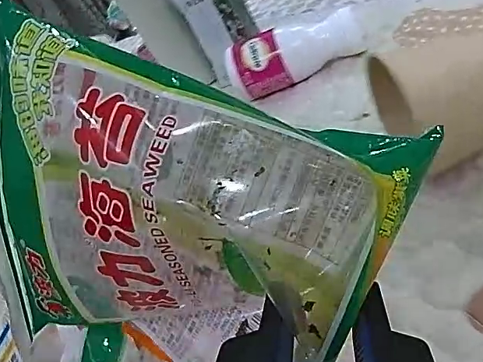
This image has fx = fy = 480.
Find the depth of the pink label seen at [262, 72]. Report lengths in cm.
37.6 cm.
Does the pink label seen at [262, 72] measure less than 5 cm from side to side? Reply YES or NO.
YES
